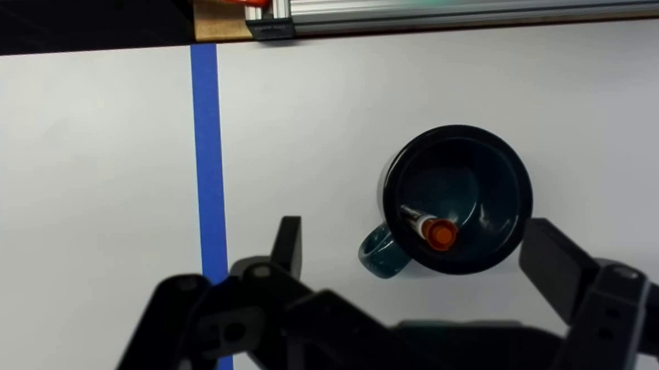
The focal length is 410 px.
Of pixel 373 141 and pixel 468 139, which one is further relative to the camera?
pixel 373 141

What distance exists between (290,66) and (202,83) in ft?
0.267

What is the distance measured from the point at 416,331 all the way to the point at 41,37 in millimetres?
439

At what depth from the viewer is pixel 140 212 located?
38.0 centimetres

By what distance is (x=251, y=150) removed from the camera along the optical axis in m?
0.377

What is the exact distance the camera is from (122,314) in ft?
1.255

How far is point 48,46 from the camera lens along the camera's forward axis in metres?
0.381

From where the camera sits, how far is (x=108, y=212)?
38.1 cm

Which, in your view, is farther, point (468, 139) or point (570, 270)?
point (468, 139)

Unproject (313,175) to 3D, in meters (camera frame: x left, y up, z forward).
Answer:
(0.015, 0.008, 0.376)

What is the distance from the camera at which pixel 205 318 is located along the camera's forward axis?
0.100m

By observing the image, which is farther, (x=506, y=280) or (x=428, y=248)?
(x=506, y=280)

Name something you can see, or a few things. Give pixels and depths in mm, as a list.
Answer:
- marker (432,229): 245 mm
- cup (495,200): 323 mm

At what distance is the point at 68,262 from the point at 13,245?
0.176ft

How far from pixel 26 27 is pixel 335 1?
28.6 cm

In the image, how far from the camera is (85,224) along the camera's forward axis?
0.382 metres

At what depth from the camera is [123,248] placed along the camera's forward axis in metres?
0.381

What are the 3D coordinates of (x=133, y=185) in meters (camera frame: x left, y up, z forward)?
(0.180, -0.001, 0.380)
